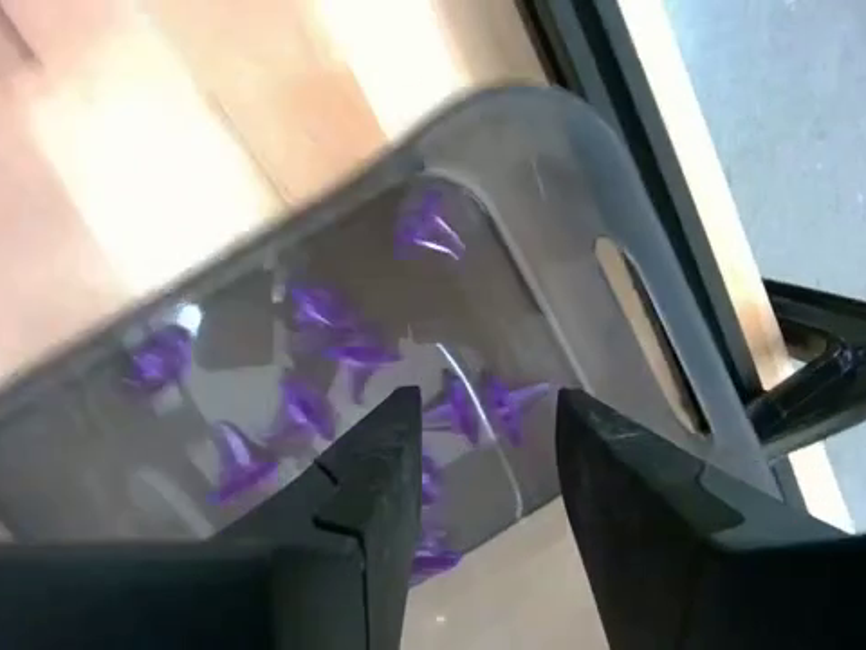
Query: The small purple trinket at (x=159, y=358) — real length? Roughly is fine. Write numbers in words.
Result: Two centimetres
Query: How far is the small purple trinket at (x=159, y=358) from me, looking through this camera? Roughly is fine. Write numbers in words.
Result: Seventeen centimetres
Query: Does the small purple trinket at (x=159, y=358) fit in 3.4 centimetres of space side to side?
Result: Yes
